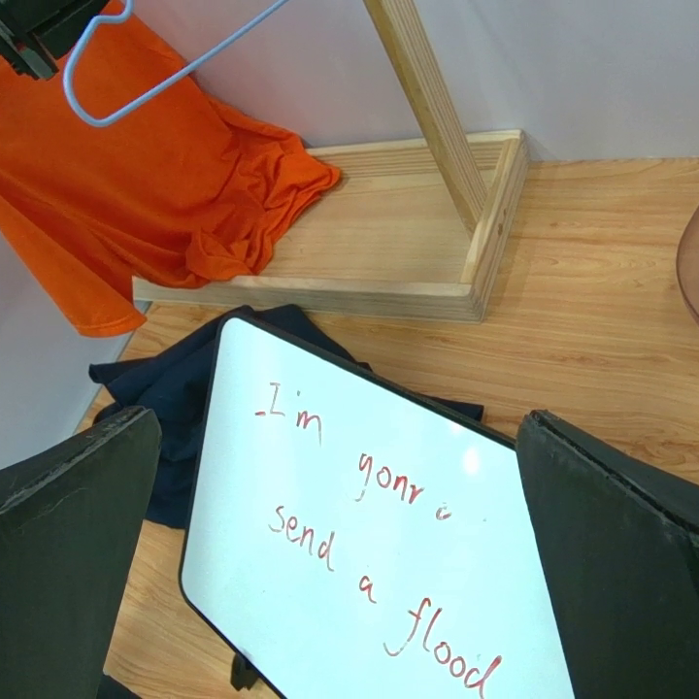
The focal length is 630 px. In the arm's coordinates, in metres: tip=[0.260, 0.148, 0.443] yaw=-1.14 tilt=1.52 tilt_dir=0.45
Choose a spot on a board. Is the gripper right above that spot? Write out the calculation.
Board: pixel (362, 579)
Where the gripper would land: (578, 681)
Error right in the image ≈ -0.125 m
Error up in the image ≈ 0.061 m
Image right, in the arm's axes = (cos(yaw), sin(yaw)) = (cos(-1.14), sin(-1.14)) = (0.418, -0.909)
Image up, in the arm's axes = (-sin(yaw), cos(yaw)) = (0.909, 0.418)
Move = error right × image right + error up × image up = -0.125 × (0.418, -0.909) + 0.061 × (0.909, 0.418) = (0.003, 0.139) m
New position = tip + move = (0.260, 0.148) + (0.003, 0.139) = (0.263, 0.287) m
Distance to move = √(0.003² + 0.139²) = 0.139 m
Lined up (within 0.02 m)? 0.139 ≥ 0.02, so no
